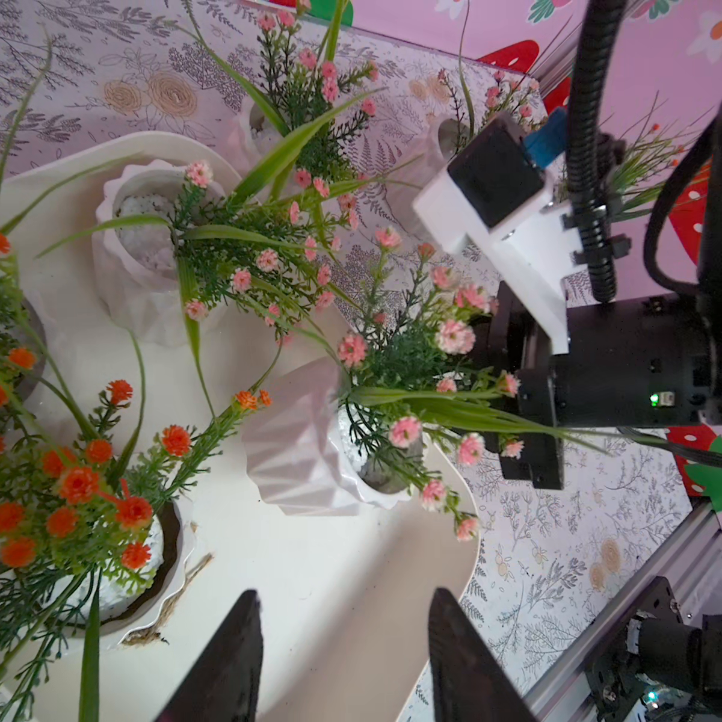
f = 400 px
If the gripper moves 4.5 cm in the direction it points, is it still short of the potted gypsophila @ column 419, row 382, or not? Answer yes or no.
yes
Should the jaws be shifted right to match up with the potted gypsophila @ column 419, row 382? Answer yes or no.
yes
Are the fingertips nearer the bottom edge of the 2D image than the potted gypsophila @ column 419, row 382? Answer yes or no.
yes
